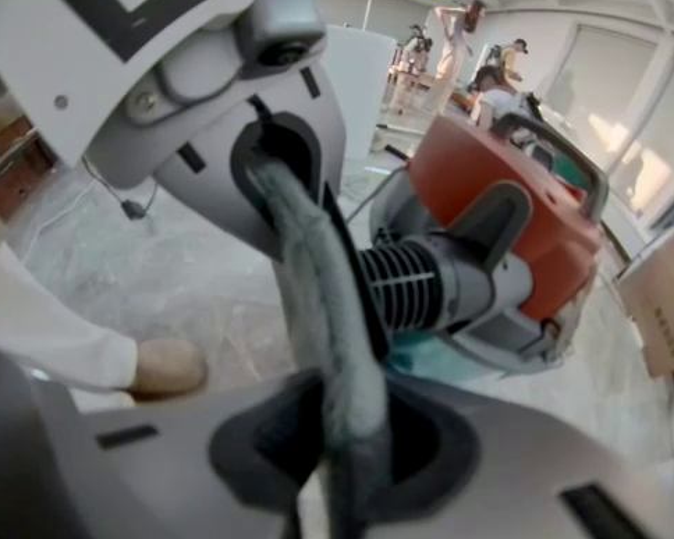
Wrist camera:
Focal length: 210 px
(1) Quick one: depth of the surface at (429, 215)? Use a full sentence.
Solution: The camera's distance to the surface at (429, 215) comes out to 0.149 m.
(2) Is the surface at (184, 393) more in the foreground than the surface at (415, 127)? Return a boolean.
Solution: true
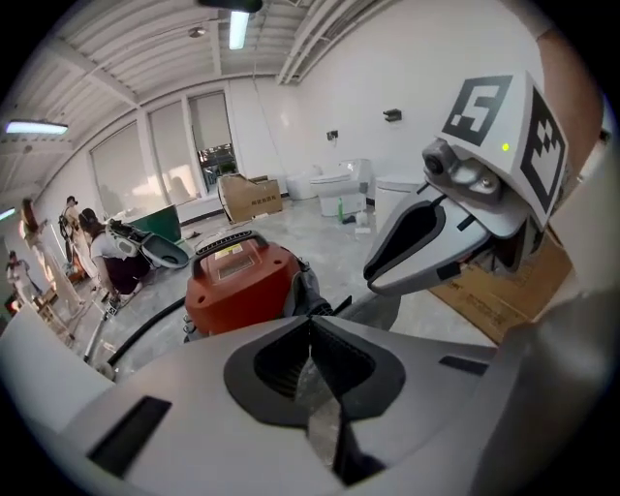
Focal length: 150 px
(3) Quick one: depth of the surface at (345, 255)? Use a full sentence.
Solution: The camera's distance to the surface at (345, 255) comes out to 0.976 m.
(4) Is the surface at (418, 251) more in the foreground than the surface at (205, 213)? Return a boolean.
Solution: true
